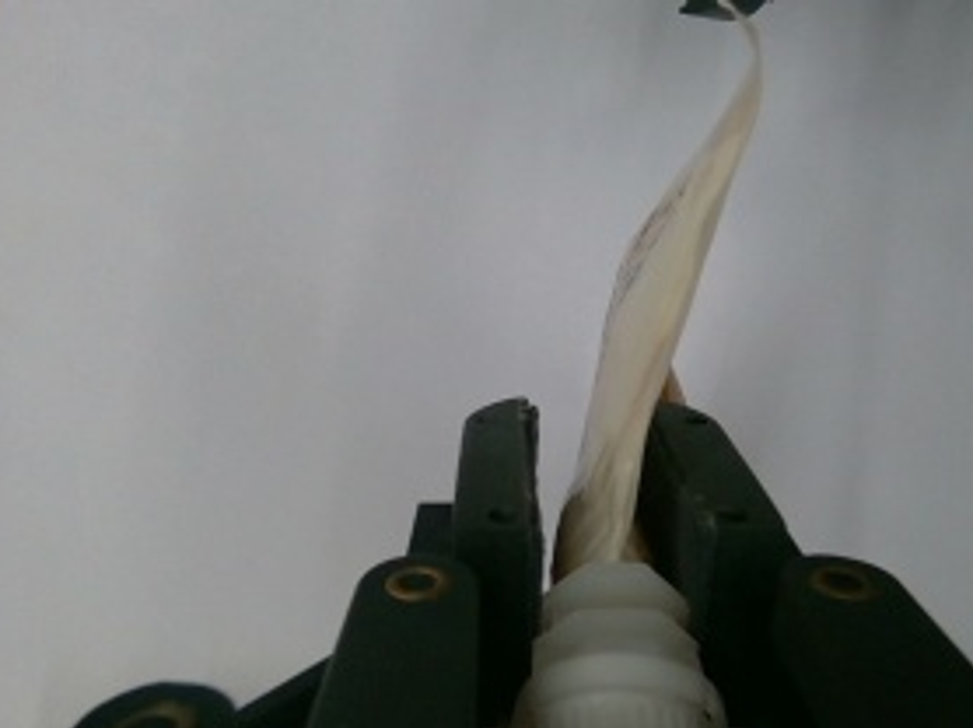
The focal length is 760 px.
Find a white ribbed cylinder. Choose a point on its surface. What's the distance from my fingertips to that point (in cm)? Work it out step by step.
Where the fingertips would meet: at (576, 463), depth ≈ 11.2 cm
White ribbed cylinder: at (617, 722), depth ≈ 6.7 cm
Ahead = object depth − fingertip depth = 6.7 − 11.2 = -4.5 cm
Right of the fingertips ≈ -0.1 cm
Down from the fingertips ≈ 2.0 cm
Straight-line distance = √(ahead² + right² + down²) = √((-4.5)² + (-0.1)² + 2.0²) = 4.9 cm
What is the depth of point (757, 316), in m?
0.27
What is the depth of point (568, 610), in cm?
8.3
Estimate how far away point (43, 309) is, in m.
0.35
